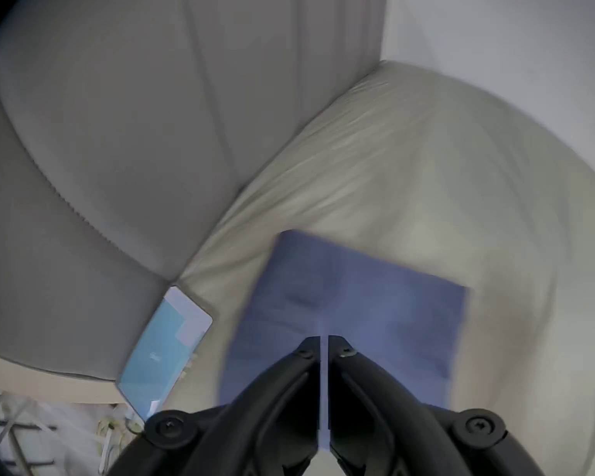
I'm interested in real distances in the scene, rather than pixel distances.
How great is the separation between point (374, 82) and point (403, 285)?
0.58 metres

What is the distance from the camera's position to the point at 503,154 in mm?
307

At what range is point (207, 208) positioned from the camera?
10.35 inches

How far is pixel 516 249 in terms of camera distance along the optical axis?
0.21 metres

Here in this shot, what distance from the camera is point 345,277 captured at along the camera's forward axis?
0.22 meters

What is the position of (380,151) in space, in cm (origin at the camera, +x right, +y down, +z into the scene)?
(13.3, -14.4, 32.6)

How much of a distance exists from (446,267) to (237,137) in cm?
30.0

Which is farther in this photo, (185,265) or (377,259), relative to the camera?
(185,265)

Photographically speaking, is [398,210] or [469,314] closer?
[469,314]

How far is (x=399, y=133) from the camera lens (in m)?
0.35

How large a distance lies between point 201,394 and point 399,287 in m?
0.24

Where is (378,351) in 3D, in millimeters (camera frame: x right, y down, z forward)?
(76, 109, 183)

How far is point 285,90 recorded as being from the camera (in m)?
0.28

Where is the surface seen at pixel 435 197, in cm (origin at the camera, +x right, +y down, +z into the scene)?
(19.5, -6.1, 26.8)

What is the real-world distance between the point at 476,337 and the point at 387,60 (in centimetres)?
95.2

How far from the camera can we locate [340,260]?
234 mm

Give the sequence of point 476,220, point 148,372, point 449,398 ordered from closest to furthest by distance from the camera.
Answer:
point 449,398, point 148,372, point 476,220

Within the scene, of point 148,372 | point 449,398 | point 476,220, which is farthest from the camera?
point 476,220

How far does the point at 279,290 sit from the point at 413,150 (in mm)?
314

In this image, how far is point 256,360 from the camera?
0.19 metres

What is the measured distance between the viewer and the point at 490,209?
24.7 cm

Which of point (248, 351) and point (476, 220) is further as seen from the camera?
point (476, 220)

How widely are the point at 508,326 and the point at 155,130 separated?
1.398ft
